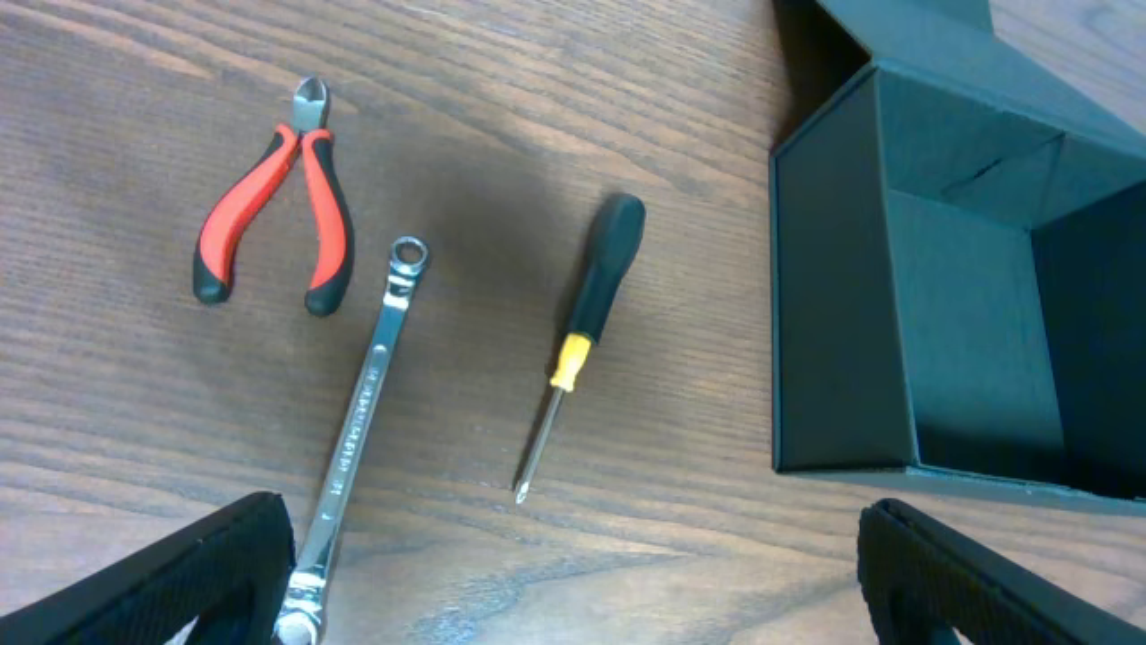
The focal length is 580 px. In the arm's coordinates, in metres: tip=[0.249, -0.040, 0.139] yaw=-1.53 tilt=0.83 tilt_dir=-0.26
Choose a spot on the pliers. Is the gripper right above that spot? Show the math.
Pliers: at (248, 196)
Going straight down, the gripper lands at: (458, 522)
Gap right in the picture ≈ -0.095 m
Gap up in the picture ≈ 0.123 m
Picture right, in the arm's axes = (cos(yaw), sin(yaw)) = (cos(-1.53), sin(-1.53)) = (0.041, -0.999)
Picture up, in the arm's axes = (-sin(yaw), cos(yaw)) = (0.999, 0.041)
Move = gap right × picture right + gap up × picture up = -0.095 × (0.041, -0.999) + 0.123 × (0.999, 0.041) = (0.119, 0.100) m
Goal = tip + move = (0.249, -0.040) + (0.119, 0.100) = (0.368, 0.060) m
Length of the move = √(0.119² + 0.100²) = 0.155 m
Lined up (within 0.02 m)? 0.155 ≥ 0.02, so no
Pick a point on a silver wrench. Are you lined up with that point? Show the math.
Silver wrench: at (299, 619)
Going straight down, the gripper lands at: (458, 522)
Gap right in the picture ≈ -0.054 m
Gap up in the picture ≈ -0.034 m
Picture right, in the arm's axes = (cos(yaw), sin(yaw)) = (cos(-1.53), sin(-1.53)) = (0.041, -0.999)
Picture up, in the arm's axes = (-sin(yaw), cos(yaw)) = (0.999, 0.041)
Move = gap right × picture right + gap up × picture up = -0.054 × (0.041, -0.999) + (-0.034) × (0.999, 0.041) = (-0.036, 0.053) m
Goal = tip + move = (0.249, -0.040) + (-0.036, 0.053) = (0.213, 0.013) m
Length of the move = √((-0.036)² + 0.053²) = 0.064 m
Lined up (within 0.02 m)? 0.064 ≥ 0.02, so no
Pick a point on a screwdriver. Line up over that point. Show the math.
Screwdriver: at (618, 224)
Going straight down, the gripper lands at: (458, 522)
Gap right in the picture ≈ 0.061 m
Gap up in the picture ≈ 0.131 m
Picture right, in the arm's axes = (cos(yaw), sin(yaw)) = (cos(-1.53), sin(-1.53)) = (0.041, -0.999)
Picture up, in the arm's axes = (-sin(yaw), cos(yaw)) = (0.999, 0.041)
Move = gap right × picture right + gap up × picture up = 0.061 × (0.041, -0.999) + 0.131 × (0.999, 0.041) = (0.133, -0.056) m
Goal = tip + move = (0.249, -0.040) + (0.133, -0.056) = (0.382, -0.096) m
Length of the move = √(0.133² + (-0.056)²) = 0.144 m
Already lined up (within 0.02 m)? 0.144 ≥ 0.02, so no
